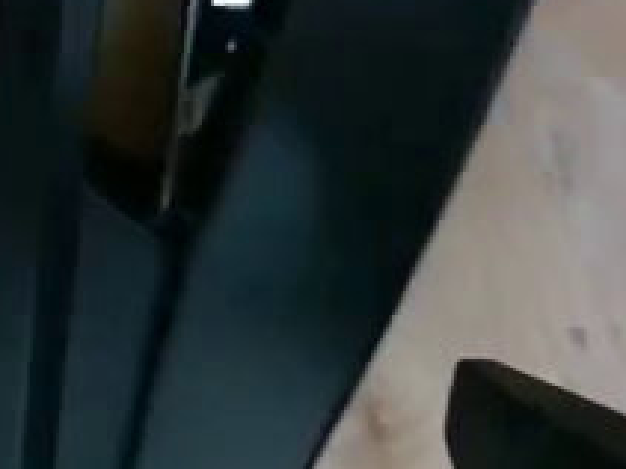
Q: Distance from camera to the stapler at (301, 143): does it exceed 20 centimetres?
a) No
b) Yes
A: a
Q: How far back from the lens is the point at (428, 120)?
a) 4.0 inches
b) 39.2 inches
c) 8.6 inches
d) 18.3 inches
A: a
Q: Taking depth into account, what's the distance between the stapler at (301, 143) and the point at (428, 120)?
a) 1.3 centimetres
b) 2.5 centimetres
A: a
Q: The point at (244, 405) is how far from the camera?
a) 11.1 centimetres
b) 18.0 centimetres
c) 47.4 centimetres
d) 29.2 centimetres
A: a
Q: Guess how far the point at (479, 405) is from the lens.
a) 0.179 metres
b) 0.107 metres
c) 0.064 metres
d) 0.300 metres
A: b
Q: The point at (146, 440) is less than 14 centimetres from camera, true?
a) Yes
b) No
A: a
